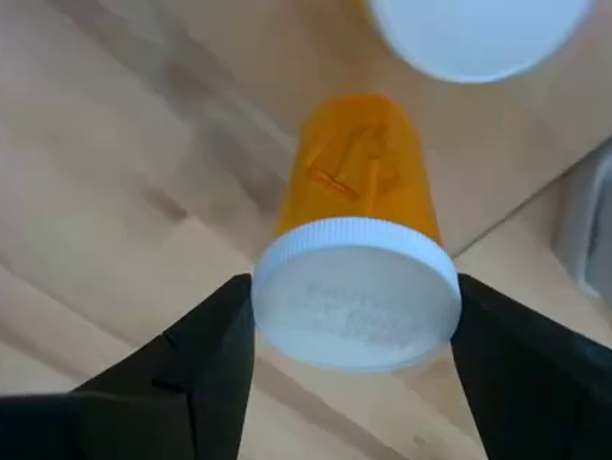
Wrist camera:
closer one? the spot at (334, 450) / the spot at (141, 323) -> the spot at (141, 323)
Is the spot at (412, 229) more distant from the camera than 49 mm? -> yes
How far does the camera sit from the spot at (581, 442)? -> roughly 59 mm
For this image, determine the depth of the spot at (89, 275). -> roughly 238 mm
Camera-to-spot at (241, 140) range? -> roughly 209 mm
